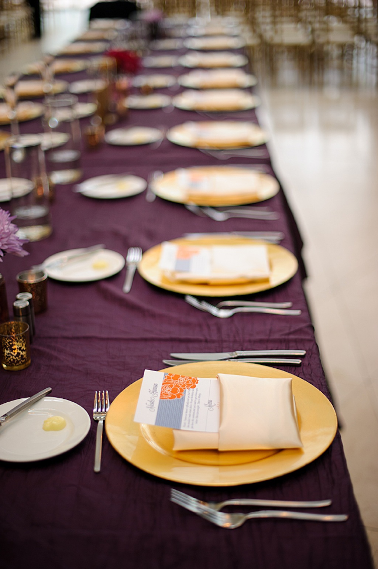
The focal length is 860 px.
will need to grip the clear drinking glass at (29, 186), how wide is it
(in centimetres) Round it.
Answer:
Just about 8 cm.
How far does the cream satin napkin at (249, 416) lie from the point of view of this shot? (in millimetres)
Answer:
I'd estimate 1199 mm.
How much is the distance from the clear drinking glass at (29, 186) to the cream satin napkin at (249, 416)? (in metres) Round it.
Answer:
Around 0.92 m, point to point.
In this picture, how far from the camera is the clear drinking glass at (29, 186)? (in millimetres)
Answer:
1903 mm or so.
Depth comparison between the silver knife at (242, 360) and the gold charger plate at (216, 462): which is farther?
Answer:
It's the silver knife.
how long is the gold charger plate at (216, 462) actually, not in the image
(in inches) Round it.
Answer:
Approximately 12 in.
